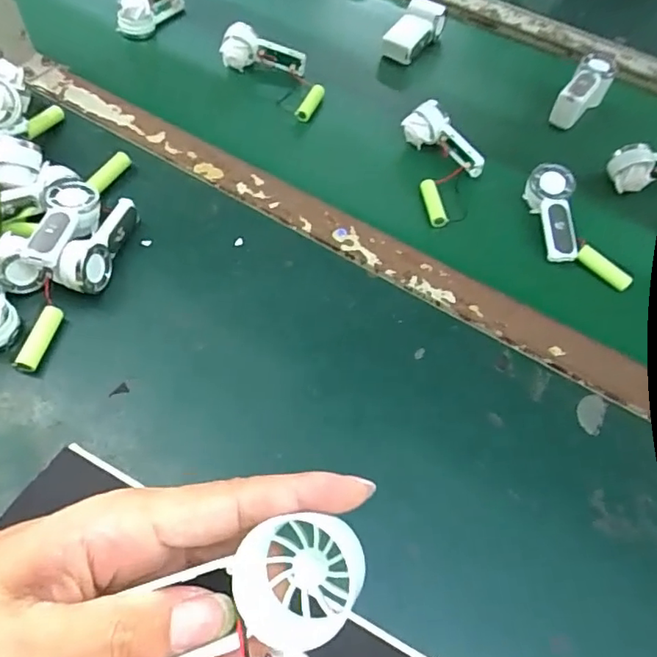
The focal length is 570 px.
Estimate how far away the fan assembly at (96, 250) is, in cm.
46.2
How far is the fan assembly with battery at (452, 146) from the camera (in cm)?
54.5
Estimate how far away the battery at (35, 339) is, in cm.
41.7
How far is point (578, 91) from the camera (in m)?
0.578
